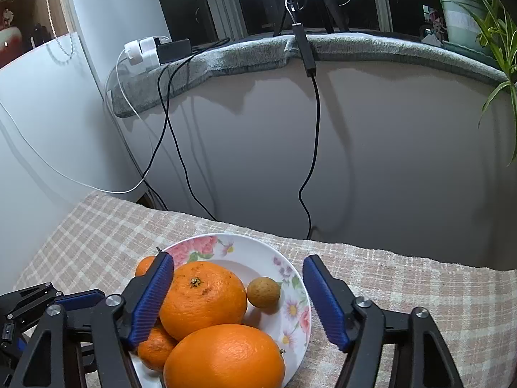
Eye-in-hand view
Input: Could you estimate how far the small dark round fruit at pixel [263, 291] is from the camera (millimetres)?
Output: Its depth is about 159 mm.
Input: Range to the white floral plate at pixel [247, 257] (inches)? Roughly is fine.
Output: Looks like 8 in.
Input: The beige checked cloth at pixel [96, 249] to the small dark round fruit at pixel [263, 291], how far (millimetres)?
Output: Around 285 mm, point to point.
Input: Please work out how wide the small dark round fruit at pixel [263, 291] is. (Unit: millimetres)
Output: Somewhere near 26 mm.
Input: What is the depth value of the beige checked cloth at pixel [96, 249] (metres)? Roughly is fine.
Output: 0.30 m or so.
